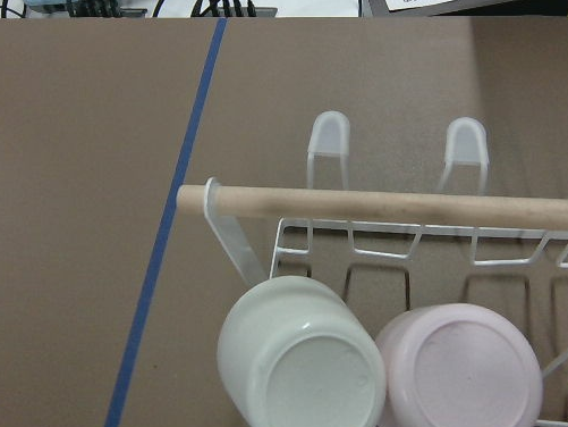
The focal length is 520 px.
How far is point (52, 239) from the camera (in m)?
0.425
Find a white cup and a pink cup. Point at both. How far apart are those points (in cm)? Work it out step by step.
White cup: at (303, 376), depth ≈ 20.3 cm
Pink cup: at (456, 376), depth ≈ 20.2 cm
Difference in the image plane ≈ 5.9 cm
Depth difference = 20.3 - 20.2 = 0.1 cm
Straight-line distance = √(difference in the image plane² + depth difference²) = √(5.9² + 0.1²) = 5.9 cm
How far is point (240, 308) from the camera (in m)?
0.265
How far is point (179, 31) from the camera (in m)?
0.537
